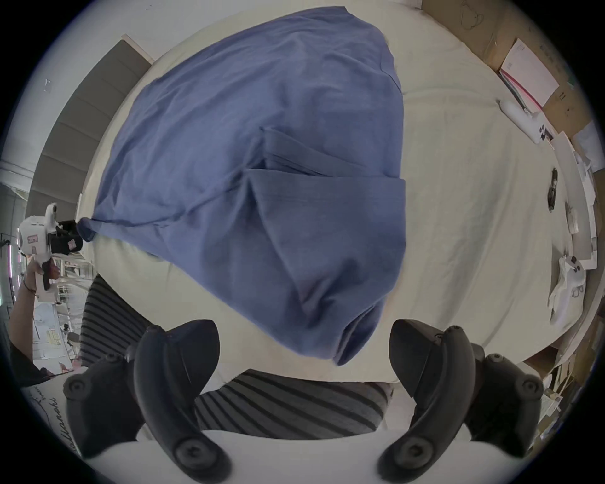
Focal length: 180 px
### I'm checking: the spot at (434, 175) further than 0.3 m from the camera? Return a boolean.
False

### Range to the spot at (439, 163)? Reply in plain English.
The range from the camera to the spot at (439, 163) is 0.127 m.

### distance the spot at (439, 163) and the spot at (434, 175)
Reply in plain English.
Between the spot at (439, 163) and the spot at (434, 175), the distance is 0.016 m.

